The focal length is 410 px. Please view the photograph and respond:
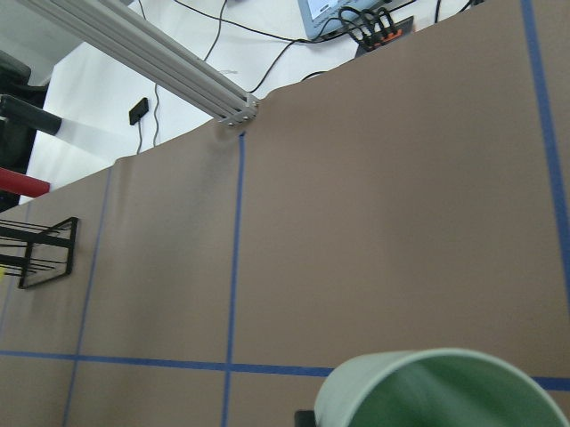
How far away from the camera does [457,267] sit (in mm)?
407

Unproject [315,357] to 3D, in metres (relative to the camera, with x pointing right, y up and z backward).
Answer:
(0.035, -0.169, -0.476)

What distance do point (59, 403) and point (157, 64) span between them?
0.661 meters

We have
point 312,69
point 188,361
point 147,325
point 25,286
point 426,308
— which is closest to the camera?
point 426,308

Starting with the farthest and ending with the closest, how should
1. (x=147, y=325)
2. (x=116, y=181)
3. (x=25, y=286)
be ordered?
(x=25, y=286)
(x=116, y=181)
(x=147, y=325)

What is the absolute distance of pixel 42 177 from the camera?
1.405 m

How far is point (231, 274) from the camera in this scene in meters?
0.593

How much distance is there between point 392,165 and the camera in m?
0.481

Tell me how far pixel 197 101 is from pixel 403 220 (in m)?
0.346

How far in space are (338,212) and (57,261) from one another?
0.730 m

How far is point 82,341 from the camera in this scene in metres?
0.785

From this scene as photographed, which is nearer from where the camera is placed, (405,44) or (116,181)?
(405,44)

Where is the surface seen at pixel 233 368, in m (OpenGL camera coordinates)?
(-0.068, -0.208, -0.544)

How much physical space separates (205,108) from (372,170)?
28.1 cm

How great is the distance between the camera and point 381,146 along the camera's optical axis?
495mm

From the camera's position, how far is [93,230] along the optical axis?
87.2 cm

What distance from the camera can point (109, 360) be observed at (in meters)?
0.715

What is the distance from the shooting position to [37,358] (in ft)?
2.858

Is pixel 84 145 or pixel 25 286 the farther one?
pixel 84 145

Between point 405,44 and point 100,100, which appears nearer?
point 405,44

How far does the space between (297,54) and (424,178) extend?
0.449 meters

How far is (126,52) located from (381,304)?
1.398 feet

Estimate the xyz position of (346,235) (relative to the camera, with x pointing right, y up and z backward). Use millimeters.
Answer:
(73, -28, -494)
